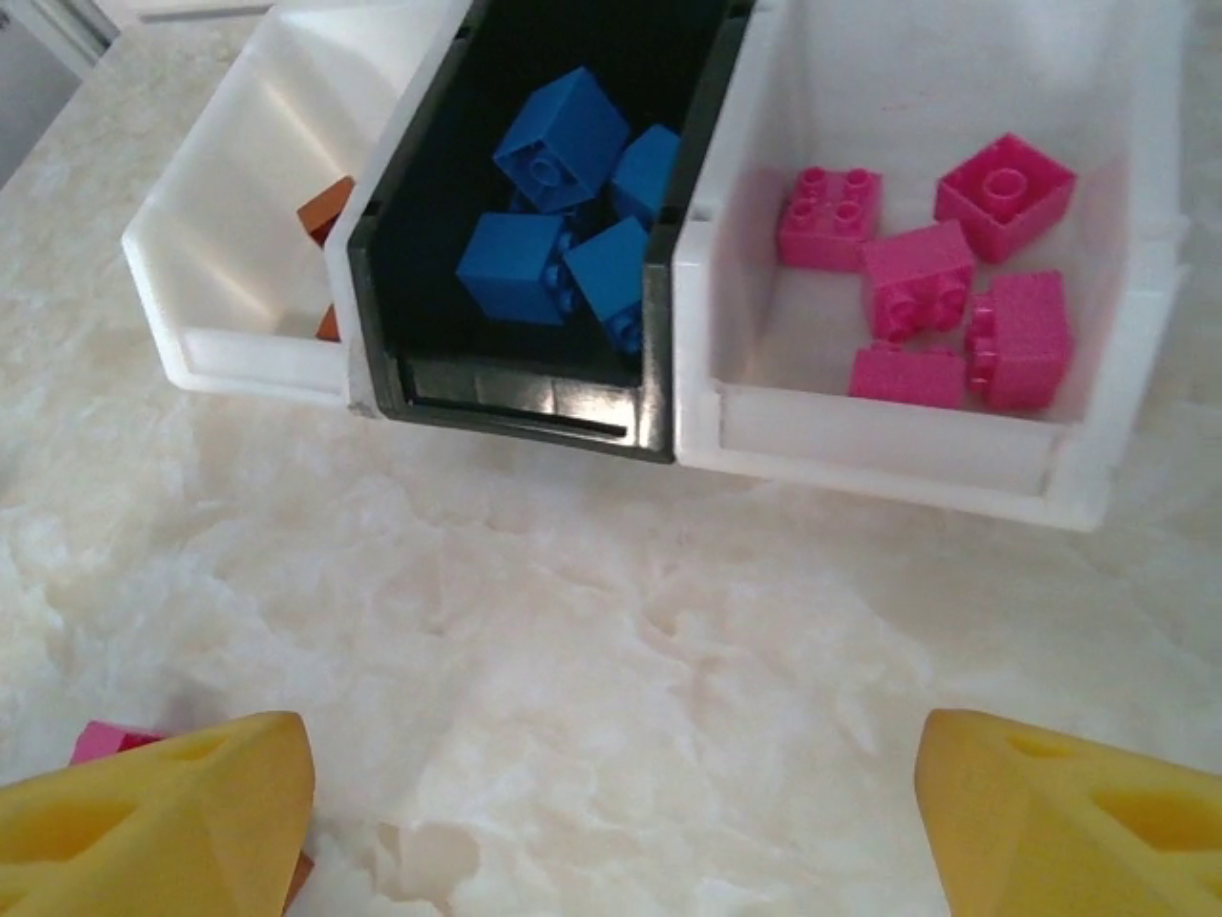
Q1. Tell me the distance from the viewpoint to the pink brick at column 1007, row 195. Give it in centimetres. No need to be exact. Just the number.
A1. 25

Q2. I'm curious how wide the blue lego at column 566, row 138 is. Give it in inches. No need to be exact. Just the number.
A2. 2

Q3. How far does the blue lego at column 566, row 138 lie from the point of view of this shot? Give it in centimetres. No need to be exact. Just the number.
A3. 28

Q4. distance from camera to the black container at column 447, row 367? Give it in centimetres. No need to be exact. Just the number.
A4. 27

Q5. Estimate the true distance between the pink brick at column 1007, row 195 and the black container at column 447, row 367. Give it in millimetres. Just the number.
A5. 201

